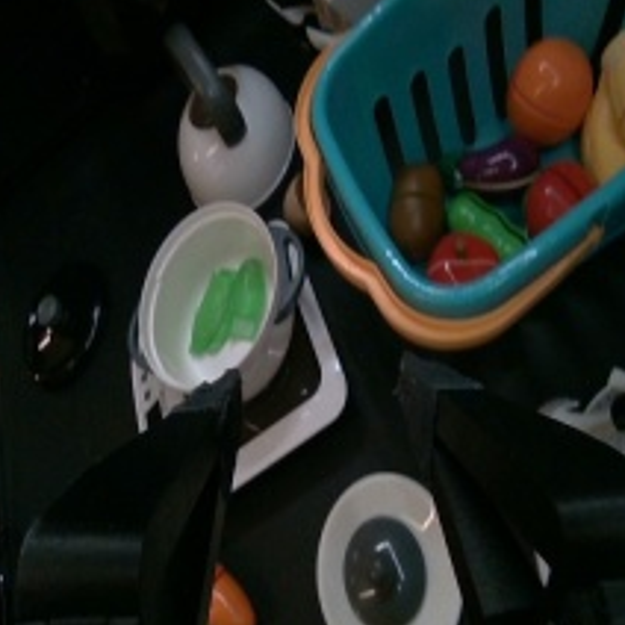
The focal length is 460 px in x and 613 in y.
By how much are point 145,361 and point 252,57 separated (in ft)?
1.157

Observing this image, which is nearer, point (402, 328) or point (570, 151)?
point (402, 328)

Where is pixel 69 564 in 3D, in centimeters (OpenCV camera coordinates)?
(-3.7, 2.9, 6.8)

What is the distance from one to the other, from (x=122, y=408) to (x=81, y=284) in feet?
0.442

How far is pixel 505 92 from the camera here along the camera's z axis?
38.4 cm

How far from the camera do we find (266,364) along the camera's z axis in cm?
34.0

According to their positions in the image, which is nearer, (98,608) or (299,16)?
(98,608)

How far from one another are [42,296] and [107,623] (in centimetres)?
53.1

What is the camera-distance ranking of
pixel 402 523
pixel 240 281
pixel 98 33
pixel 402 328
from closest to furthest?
pixel 402 328
pixel 402 523
pixel 240 281
pixel 98 33

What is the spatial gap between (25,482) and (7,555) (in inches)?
2.09

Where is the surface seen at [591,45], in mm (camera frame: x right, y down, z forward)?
(218, -157, 369)

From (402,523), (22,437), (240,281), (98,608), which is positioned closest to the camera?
(98,608)

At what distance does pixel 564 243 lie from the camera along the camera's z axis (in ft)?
0.772

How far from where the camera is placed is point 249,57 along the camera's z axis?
22.76 inches

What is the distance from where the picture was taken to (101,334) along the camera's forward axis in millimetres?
485

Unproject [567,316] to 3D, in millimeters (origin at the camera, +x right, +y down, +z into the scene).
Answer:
(186, 3, 341)

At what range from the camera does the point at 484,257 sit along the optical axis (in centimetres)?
31.7

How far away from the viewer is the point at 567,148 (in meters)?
0.368

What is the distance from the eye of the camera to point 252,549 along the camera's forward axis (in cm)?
34.9

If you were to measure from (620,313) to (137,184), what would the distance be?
0.507 metres

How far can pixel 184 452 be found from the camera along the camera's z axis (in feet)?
0.306

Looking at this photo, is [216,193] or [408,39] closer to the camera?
[408,39]

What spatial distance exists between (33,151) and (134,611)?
28.43 inches
